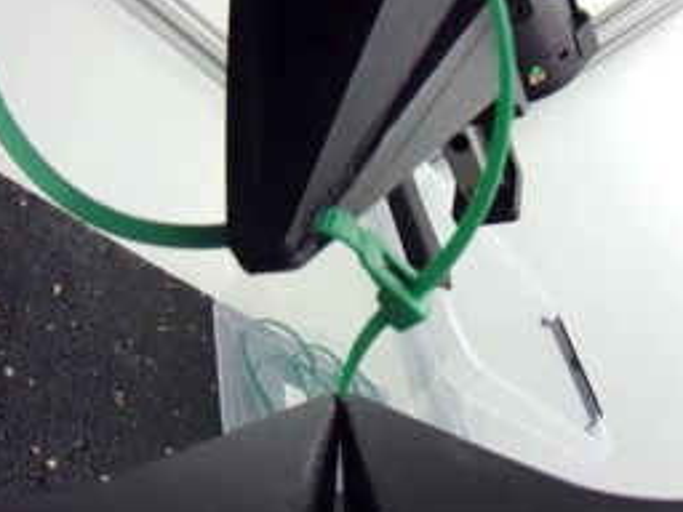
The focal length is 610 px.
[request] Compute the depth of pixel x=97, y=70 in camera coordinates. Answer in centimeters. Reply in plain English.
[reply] The camera is separated from pixel x=97, y=70 by 49.5 cm.
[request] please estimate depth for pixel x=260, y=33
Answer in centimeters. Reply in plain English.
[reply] The camera is separated from pixel x=260, y=33 by 10.7 cm.
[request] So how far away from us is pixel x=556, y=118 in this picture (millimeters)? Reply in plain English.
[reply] Pixel x=556, y=118 appears at a camera distance of 778 mm.
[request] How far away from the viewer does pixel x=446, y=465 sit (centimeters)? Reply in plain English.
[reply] Pixel x=446, y=465 appears at a camera distance of 6.6 cm.
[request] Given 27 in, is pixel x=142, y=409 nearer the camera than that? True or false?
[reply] true
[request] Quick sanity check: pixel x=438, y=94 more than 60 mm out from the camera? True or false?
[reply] true
